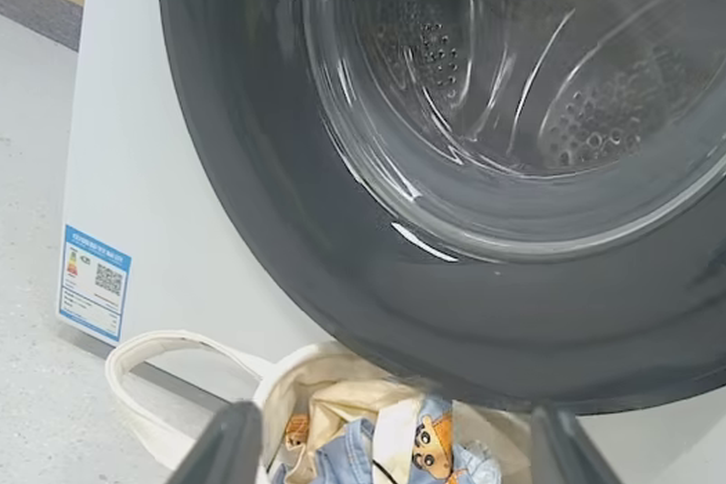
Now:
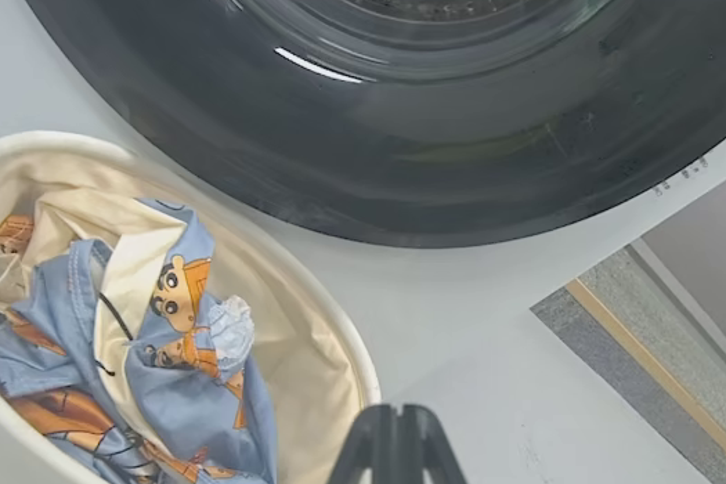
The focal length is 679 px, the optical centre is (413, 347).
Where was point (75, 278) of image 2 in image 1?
[352, 452]
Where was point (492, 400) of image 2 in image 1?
out of view
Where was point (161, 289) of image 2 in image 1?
[418, 447]
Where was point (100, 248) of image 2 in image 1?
[366, 424]
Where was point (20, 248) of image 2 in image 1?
[303, 439]
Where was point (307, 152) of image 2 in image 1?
[508, 305]
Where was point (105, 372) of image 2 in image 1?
out of view
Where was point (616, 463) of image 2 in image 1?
out of view
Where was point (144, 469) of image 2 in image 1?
out of view
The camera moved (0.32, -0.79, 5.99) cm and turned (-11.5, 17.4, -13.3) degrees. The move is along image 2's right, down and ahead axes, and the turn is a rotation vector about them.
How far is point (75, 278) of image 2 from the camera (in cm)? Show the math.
In image 1: (352, 452)
Lens distortion: small
With the camera's turn undone = (352, 452) rotated by (11.5, -17.4, 13.3) degrees = (125, 275)
Parallax in x = 125 - 75 = 50 px
Pixels from centre = 125 - 413 = -288 px
Depth = (focal length * move right - pixels from centre * move ahead) / parallax = (679 * 0.32 - (-288) * 5.99) / 50 = (217.28 - (-1725.12)) / 50 = 1942.4 / 50 = 38.8 cm
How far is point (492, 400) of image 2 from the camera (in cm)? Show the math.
In image 1: out of view, so can't triangulate
Depth: about 100.1 cm
